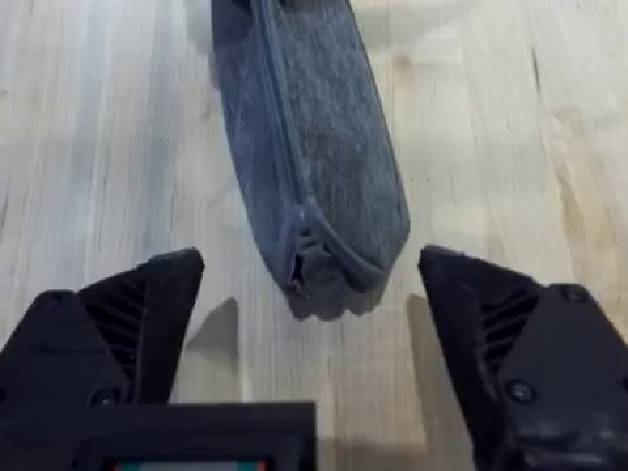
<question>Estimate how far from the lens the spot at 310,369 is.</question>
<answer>I'd estimate 10.3 in.</answer>
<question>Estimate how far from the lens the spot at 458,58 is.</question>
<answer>I'd estimate 12.1 in.</answer>
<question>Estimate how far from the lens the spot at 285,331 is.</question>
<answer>I'd estimate 10.5 in.</answer>
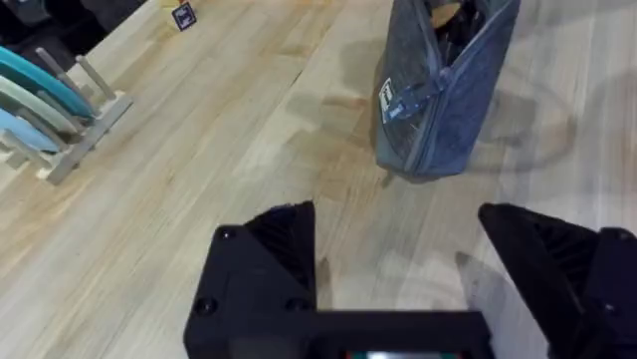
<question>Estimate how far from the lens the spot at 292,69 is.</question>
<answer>I'd estimate 16.6 in.</answer>
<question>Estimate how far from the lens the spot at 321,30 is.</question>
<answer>I'd estimate 17.9 in.</answer>
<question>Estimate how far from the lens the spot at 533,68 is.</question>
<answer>I'd estimate 14.5 in.</answer>
